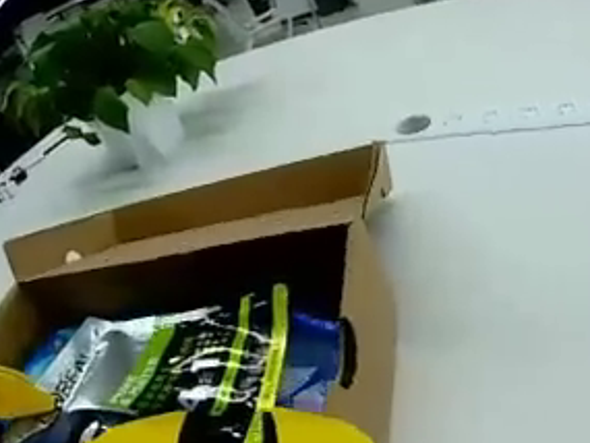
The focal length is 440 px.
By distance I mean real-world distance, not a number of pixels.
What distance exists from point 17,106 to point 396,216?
1.969ft

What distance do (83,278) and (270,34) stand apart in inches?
179.77

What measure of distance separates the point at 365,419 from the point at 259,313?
0.260 feet

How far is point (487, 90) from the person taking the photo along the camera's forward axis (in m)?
0.449

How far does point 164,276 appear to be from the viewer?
0.261 metres

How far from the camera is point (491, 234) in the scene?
286mm

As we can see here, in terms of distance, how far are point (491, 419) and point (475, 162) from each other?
23.1cm

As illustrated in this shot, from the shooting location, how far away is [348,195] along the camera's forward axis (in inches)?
14.13

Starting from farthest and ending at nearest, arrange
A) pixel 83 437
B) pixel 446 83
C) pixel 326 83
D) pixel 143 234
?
pixel 326 83 > pixel 446 83 > pixel 143 234 > pixel 83 437

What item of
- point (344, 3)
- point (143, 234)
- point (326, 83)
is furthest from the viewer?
point (344, 3)

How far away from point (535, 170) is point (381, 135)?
7.11 inches

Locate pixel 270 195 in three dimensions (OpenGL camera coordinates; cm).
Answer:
(-2.2, 2.3, -38.4)

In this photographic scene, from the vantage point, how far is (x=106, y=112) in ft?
1.788

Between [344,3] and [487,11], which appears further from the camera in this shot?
[344,3]

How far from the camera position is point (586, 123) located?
33.1 cm

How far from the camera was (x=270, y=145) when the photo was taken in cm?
54.7

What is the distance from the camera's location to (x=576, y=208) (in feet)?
0.878

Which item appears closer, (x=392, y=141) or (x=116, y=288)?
(x=116, y=288)

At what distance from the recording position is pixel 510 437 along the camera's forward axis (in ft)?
0.574

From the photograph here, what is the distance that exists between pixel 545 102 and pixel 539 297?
0.250 metres

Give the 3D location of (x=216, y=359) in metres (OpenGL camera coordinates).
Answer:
(-0.037, -0.068, -0.205)

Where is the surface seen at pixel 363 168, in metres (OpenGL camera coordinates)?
(0.056, 0.043, -0.351)

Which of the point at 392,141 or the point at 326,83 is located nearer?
the point at 392,141
